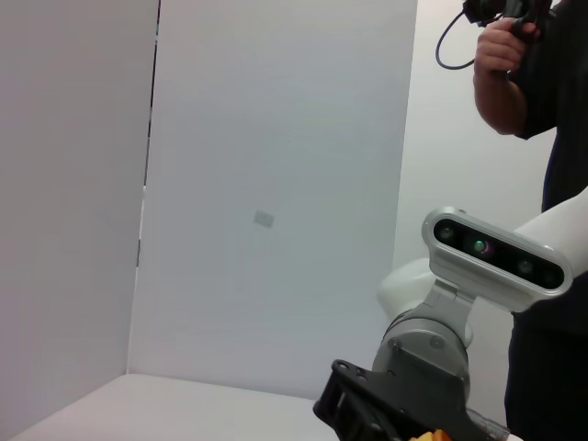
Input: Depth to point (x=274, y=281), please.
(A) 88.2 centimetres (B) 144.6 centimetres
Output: A
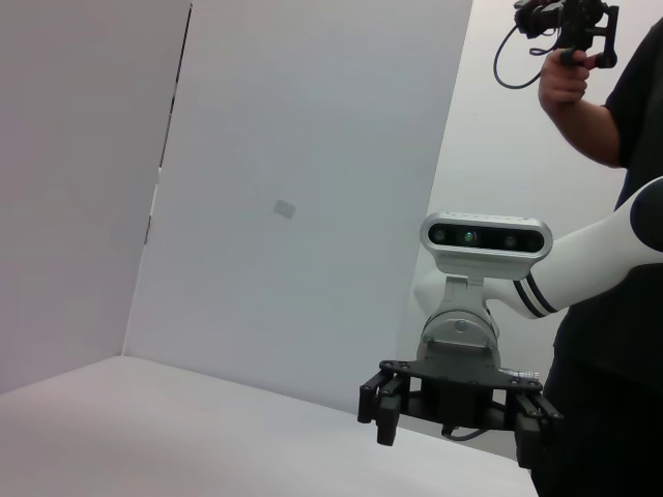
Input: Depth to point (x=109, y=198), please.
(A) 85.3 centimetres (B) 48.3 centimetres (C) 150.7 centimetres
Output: A
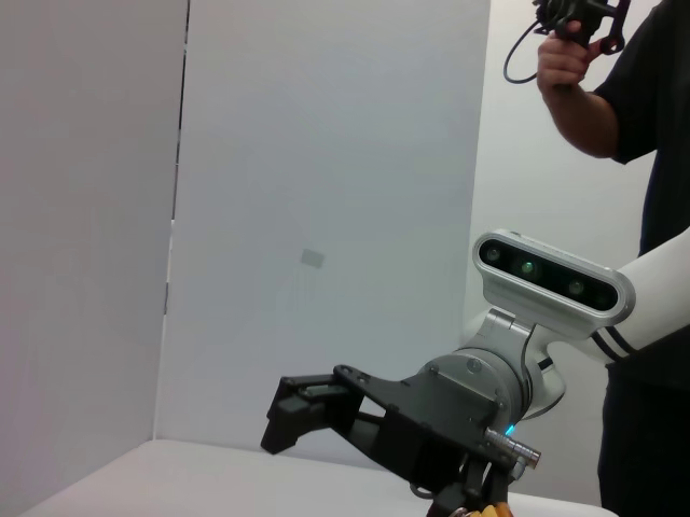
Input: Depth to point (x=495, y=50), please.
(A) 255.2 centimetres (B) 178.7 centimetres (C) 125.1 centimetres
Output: B
